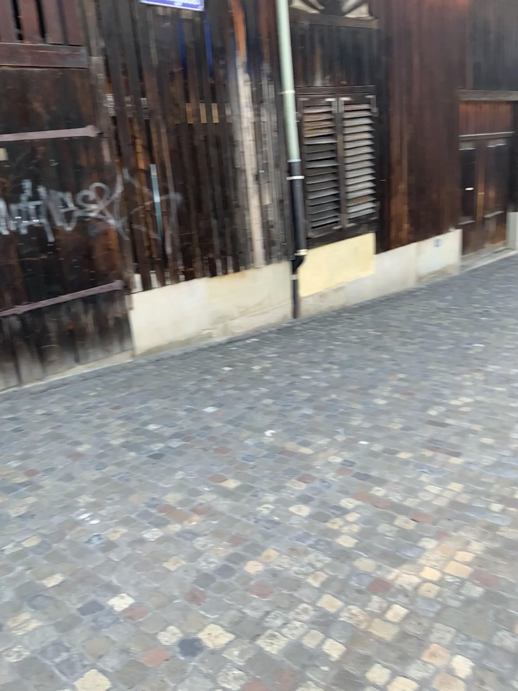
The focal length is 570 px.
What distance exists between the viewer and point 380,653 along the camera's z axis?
2.01 meters

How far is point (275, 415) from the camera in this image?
14.2 ft

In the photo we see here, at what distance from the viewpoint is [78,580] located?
244 cm

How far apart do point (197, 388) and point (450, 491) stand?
2.47m

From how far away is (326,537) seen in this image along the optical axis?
272cm

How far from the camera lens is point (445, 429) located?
13.1 ft

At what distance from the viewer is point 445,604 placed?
88.3 inches

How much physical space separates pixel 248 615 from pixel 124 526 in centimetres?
91

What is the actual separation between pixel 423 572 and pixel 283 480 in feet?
3.42

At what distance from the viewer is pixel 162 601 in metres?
2.29

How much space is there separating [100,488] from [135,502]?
11.4 inches

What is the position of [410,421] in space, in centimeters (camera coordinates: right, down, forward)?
(109, 56, 416)

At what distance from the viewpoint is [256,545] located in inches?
105

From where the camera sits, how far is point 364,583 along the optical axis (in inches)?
93.8

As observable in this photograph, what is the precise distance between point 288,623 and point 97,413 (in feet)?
8.97

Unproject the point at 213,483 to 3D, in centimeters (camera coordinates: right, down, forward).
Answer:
(-27, 80, 329)

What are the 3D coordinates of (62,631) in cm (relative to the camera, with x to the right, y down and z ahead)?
(-74, 107, 213)
